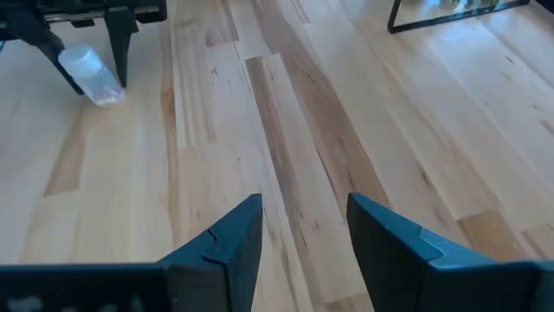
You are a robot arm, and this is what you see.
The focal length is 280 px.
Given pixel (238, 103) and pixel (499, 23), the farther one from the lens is pixel (499, 23).
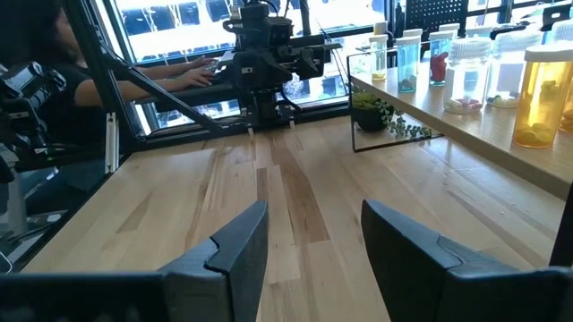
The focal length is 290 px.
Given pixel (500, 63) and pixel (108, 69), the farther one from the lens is pixel (108, 69).
